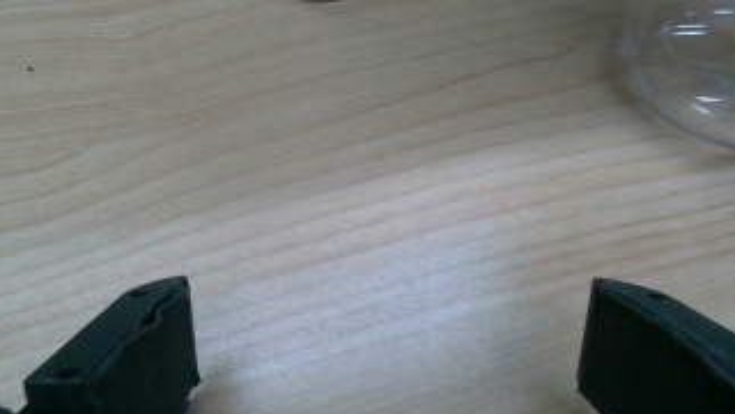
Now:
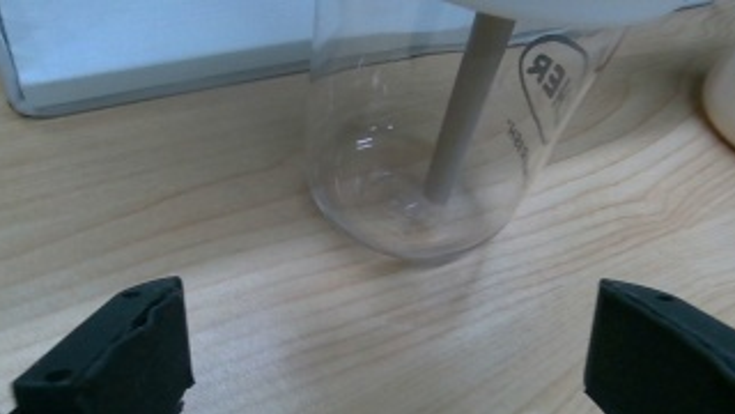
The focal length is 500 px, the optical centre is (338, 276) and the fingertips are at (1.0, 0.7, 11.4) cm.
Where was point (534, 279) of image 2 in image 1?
out of view
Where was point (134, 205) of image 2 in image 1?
[429, 85]
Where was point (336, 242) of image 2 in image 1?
[651, 132]
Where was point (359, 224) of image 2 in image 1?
[685, 110]
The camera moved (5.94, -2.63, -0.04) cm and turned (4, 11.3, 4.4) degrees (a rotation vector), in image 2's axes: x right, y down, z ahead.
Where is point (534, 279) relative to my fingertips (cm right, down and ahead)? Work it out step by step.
In image 1: out of view, so can't triangulate
Depth by eye ≈ 16.7 cm
Right of the camera = (x − centre x) × depth ÷ focal length = (534 − 338) × 16.7 ÷ 500 = 6.5 cm
Down from the camera = (y − centre y) × depth ÷ focal length = (279 − 276) × 16.7 ÷ 500 = 0.1 cm
Offset = (right, down, depth) − fingertips = (6.5, 0.1, 16.7) − (1.0, 0.7, 11.4) = (5.5, -0.6, 5.3) cm
Between the fingers? no
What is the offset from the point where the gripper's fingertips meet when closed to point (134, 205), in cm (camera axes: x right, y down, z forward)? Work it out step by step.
In image 1: (429, 85)
Lens distortion: small
With the camera's turn undone = (429, 85) rotated by (-4, -11.3, -4.4) degrees = (316, 124)
Disparity in x = 316 − 134 = 182 px
Pixels from centre = 316 − 338 = -22 px
Depth = (focal length × move right − pixels from centre × move ahead) ÷ disparity = (500 × 5.94 − (-22) × (-0.04)) ÷ 182 = (2970 − 0.88) ÷ 182 = 2969.12 ÷ 182 = 16.3 cm
Right of the camera = (x − centre x) × depth ÷ focal length = (134 − 338) × 16.3 ÷ 500 = -6.7 cm
Down from the camera = (y − centre y) × depth ÷ focal length = (205 − 276) × 16.3 ÷ 500 = -2.3 cm
Offset = (right, down, depth) − fingertips = (-6.7, -2.3, 16.3) − (1.0, 0.7, 11.4) = (-7.7, -3.0, 4.9) cm
Between the fingers? no
